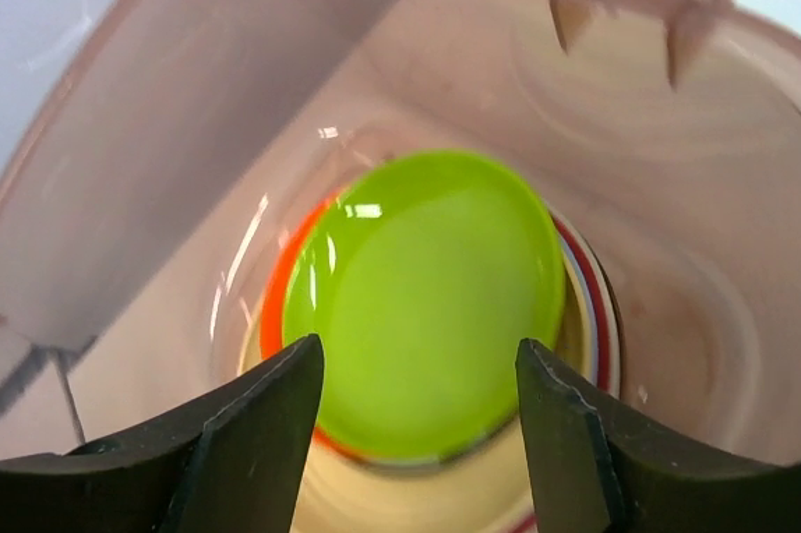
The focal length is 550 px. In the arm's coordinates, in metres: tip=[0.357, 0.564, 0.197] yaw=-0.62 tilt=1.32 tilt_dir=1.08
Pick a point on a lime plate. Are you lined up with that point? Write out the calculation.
Lime plate: pixel (420, 296)
Where the gripper would land if lowered vertically: (570, 432)
Gap right in the image ≈ -0.050 m
Gap up in the image ≈ 0.058 m
Image right, in the arm's axes = (cos(yaw), sin(yaw)) = (cos(-0.62), sin(-0.62)) = (0.814, -0.581)
Image up, in the arm's axes = (-sin(yaw), cos(yaw)) = (0.581, 0.814)
Move = gap right × image right + gap up × image up = -0.050 × (0.814, -0.581) + 0.058 × (0.581, 0.814) = (-0.007, 0.076) m
Target = tip + move = (0.357, 0.564) + (-0.007, 0.076) = (0.350, 0.640) m
Distance to move = √((-0.007)² + 0.076²) = 0.076 m
Lined up (within 0.02 m)? 0.076 ≥ 0.02, so no
